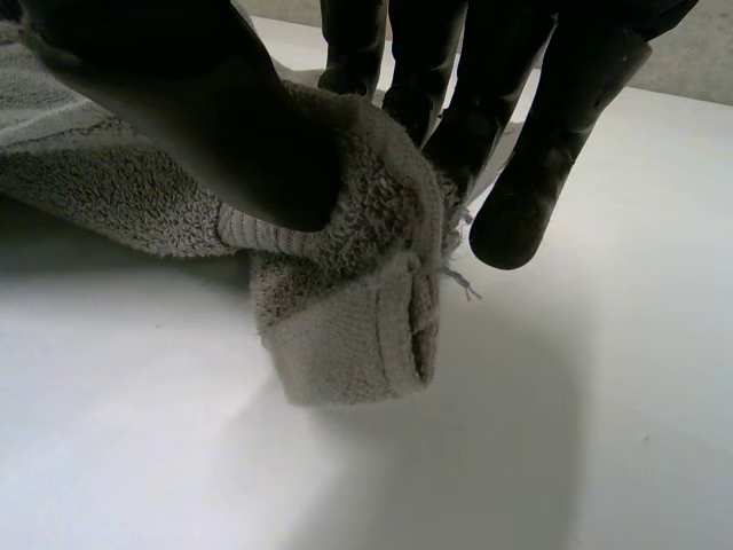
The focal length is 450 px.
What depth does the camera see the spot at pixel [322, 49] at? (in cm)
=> The depth is 60.0 cm.
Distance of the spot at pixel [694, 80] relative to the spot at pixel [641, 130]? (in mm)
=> approx 186 mm
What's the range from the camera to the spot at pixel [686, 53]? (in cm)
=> 51.5 cm or so.
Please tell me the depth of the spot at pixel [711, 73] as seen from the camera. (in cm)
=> Estimated at 51.2 cm.
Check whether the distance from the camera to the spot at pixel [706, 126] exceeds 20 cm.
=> yes
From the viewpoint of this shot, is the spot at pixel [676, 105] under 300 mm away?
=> no
